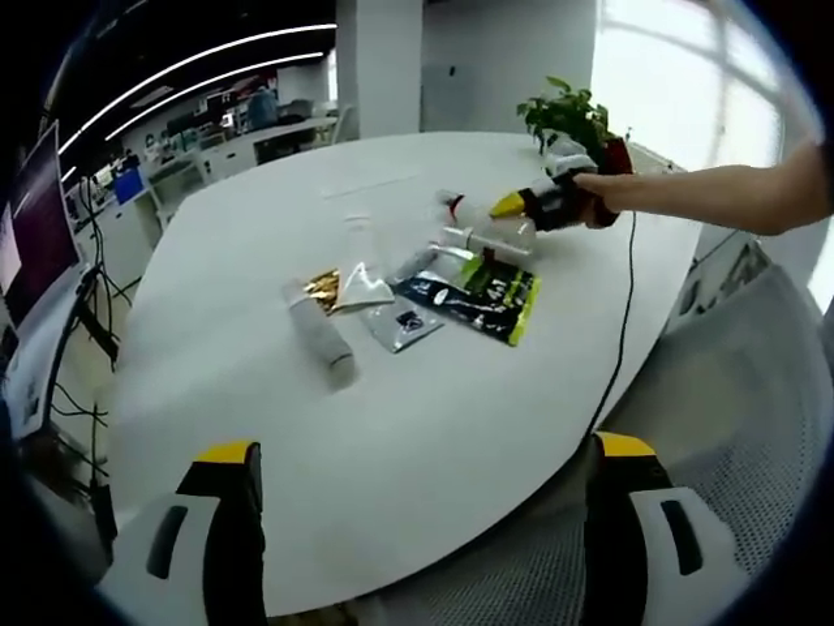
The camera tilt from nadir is 44°.
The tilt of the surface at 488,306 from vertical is 88°.
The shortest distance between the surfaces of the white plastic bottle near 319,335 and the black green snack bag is 9.0 centimetres.
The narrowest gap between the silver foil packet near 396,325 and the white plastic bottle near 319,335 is 3.4 centimetres.
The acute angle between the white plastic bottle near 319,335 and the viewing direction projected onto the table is 42°.
